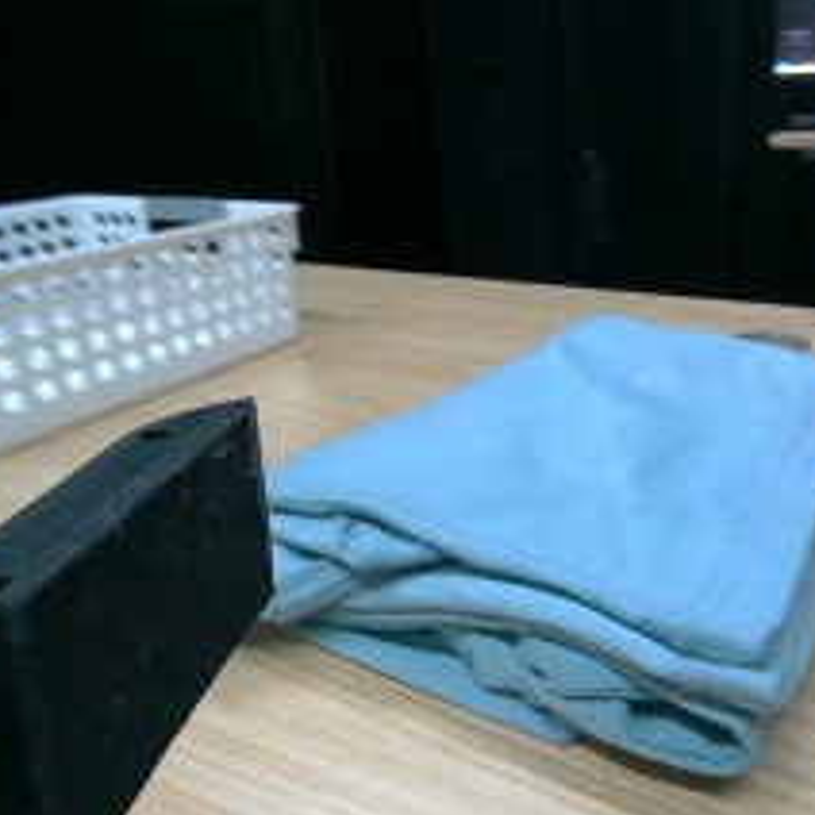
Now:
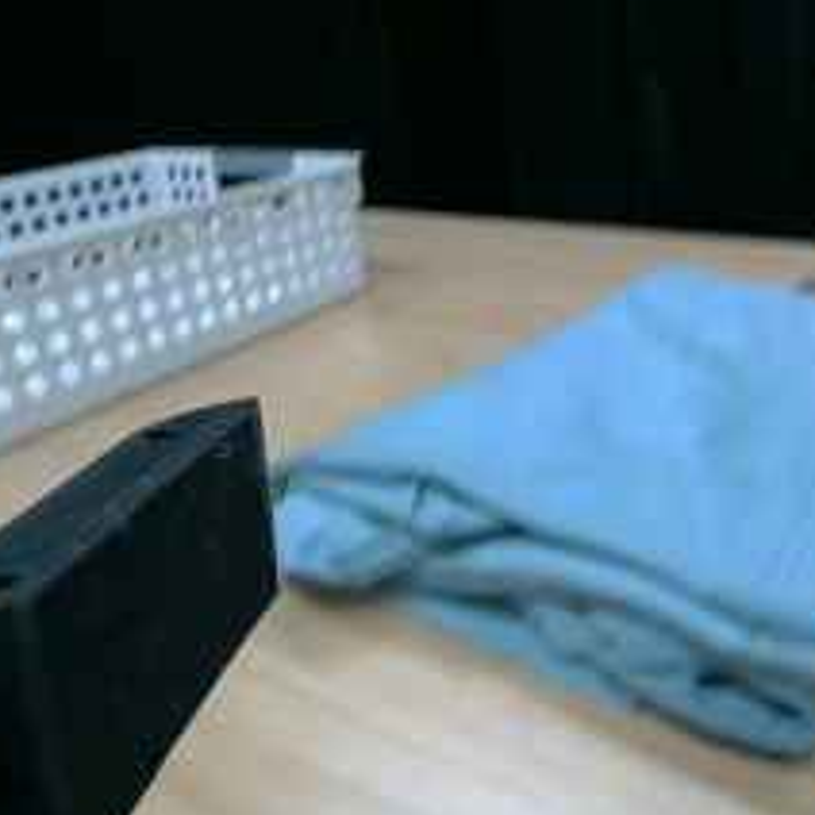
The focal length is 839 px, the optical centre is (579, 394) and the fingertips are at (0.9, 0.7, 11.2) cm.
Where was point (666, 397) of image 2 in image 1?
[601, 436]
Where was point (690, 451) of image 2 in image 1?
[623, 484]
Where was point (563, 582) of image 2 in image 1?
[497, 612]
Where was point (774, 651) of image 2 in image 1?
[708, 672]
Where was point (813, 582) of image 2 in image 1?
[745, 606]
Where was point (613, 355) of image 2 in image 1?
[548, 397]
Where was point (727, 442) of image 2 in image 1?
[660, 475]
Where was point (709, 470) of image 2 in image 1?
[643, 502]
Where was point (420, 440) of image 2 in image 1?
[354, 475]
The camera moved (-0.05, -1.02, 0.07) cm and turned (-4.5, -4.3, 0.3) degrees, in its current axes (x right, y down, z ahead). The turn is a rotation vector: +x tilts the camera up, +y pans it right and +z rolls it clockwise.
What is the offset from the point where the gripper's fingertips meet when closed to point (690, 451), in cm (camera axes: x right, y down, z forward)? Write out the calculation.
Match in image 1: (623, 484)
Lens distortion: small
Corrected for the turn = (623, 484) rotated by (4.5, 4.3, -0.3) degrees = (686, 418)
Disparity in y = 418 - 451 = -33 px
Pixels from centre = 418 - 394 = 24 px
Depth = (focal length · move down - pixels from centre · move ahead) / disparity = (839 · (-1.02) - 24 · 0.07) / (-33) = (-855.78 - 1.68) / (-33) = -857.46 / (-33) = 26.0 cm
Right of the camera = (x - centre x) · depth / focal length = (690 - 579) · 26.0 / 839 = 3.4 cm
Down from the camera = (y - centre y) · depth / focal length = (451 - 394) · 26.0 / 839 = 1.8 cm
From the fingertips = (right, down, depth) - fingertips = (3.4, 1.8, 26.0) - (0.9, 0.7, 11.2) = (2.5, 1.1, 14.8) cm
Would the fingertips close on that exact spot? no
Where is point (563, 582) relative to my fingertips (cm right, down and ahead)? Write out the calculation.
Match in image 1: (497, 612)
Lens distortion: small
Corrected for the turn = (497, 612) rotated by (4.5, 4.3, -0.3) degrees = (562, 542)
Disparity in y = 542 - 582 = -40 px
Pixels from centre = 542 - 394 = 148 px
Depth = (focal length · move down - pixels from centre · move ahead) / disparity = (839 · (-1.02) - 148 · 0.07) / (-40) = (-855.78 - 10.36) / (-40) = -866.14 / (-40) = 21.7 cm
Right of the camera = (x - centre x) · depth / focal length = (563 - 579) · 21.7 / 839 = -0.4 cm
Down from the camera = (y - centre y) · depth / focal length = (582 - 394) · 21.7 / 839 = 4.9 cm
From the fingertips = (right, down, depth) - fingertips = (-0.4, 4.9, 21.7) - (0.9, 0.7, 11.2) = (-1.3, 4.2, 10.5) cm
Would the fingertips close on that exact spot? no
